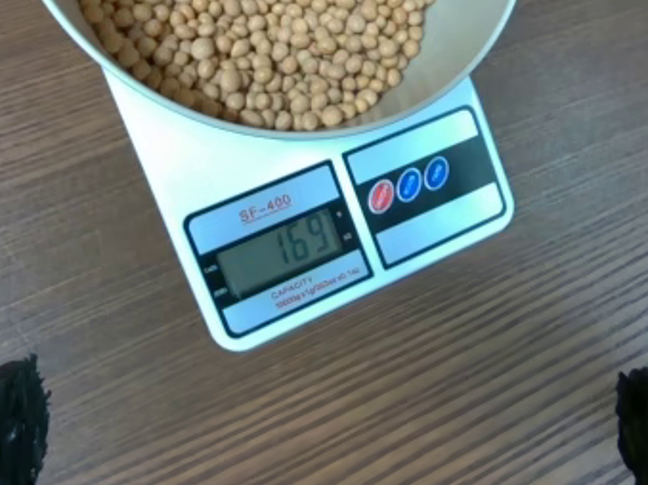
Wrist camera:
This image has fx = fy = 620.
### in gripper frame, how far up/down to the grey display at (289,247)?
7.0 cm down

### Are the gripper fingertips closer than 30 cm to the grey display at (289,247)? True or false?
True

